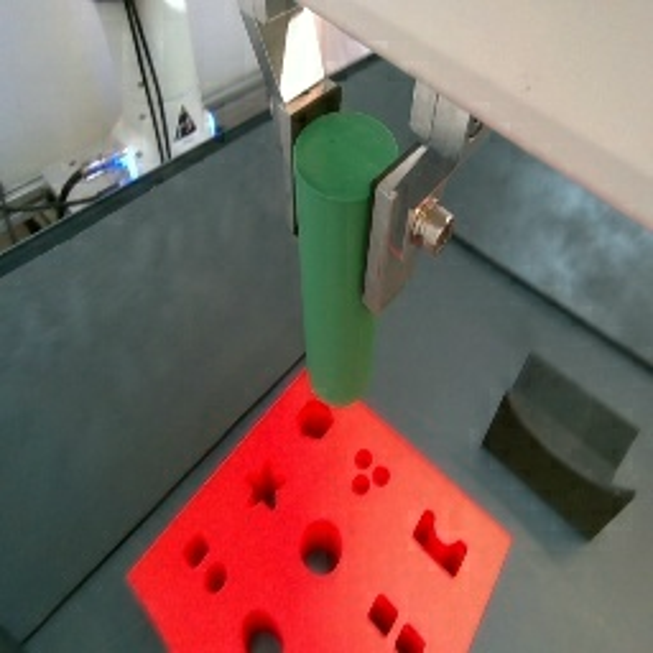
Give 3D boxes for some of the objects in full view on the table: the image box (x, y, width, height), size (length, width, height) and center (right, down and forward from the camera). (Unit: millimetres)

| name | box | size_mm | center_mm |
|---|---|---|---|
| black curved block | [482, 355, 156, 183] | [117, 110, 65] | [251, 84, 423] |

